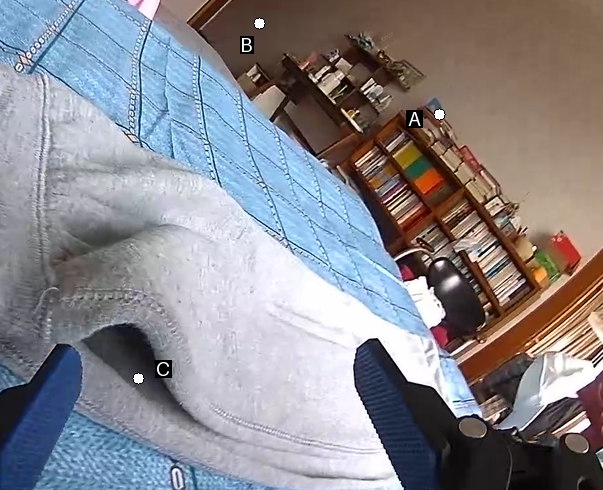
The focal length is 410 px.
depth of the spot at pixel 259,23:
4.44 m
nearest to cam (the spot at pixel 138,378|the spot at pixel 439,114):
The spot at pixel 138,378
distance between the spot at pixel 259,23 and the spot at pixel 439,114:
2.78 m
